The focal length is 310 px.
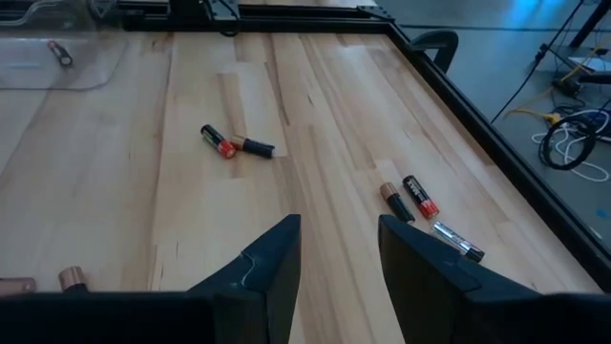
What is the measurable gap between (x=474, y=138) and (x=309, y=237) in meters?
0.27

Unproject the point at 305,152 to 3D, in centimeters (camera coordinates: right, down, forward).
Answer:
(-0.2, -2.4, 35.4)

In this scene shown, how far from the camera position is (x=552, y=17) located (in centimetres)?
334.9

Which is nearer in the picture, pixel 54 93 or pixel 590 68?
pixel 54 93

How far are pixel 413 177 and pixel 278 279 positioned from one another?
285 millimetres

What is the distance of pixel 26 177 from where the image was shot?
11.34 inches

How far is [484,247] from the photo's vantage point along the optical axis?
0.29m

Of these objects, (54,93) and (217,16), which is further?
(217,16)

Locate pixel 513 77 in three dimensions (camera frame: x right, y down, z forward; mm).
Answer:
(1558, -727, 2338)

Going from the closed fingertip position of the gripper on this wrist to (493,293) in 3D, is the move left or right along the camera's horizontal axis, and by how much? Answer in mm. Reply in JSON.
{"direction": "right", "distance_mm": 23}

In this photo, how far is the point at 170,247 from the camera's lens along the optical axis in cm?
25.8

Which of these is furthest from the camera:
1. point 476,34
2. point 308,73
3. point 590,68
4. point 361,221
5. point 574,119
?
point 476,34

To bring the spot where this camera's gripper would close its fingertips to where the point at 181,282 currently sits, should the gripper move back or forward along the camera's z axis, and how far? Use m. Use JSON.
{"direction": "forward", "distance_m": 0.131}

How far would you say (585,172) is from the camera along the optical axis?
5.512 ft

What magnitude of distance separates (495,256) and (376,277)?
0.394 ft

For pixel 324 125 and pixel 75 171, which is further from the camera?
pixel 324 125

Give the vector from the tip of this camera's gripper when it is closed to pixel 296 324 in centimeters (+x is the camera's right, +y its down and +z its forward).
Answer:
(-1.9, 9.3, 12.0)

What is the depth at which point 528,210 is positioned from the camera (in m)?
0.33

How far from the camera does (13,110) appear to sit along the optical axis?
13.61 inches

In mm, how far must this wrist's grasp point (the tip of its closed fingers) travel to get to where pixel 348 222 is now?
191

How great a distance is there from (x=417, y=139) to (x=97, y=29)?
0.49 m

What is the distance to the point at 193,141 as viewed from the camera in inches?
13.54

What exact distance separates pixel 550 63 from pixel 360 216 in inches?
124.55

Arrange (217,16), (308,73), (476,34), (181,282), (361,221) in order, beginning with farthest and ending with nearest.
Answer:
(476,34)
(217,16)
(308,73)
(361,221)
(181,282)

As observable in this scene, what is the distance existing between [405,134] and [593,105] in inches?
103.83

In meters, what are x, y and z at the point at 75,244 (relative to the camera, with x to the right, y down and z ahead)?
(-0.189, 0.057, 0.250)

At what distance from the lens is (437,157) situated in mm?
375
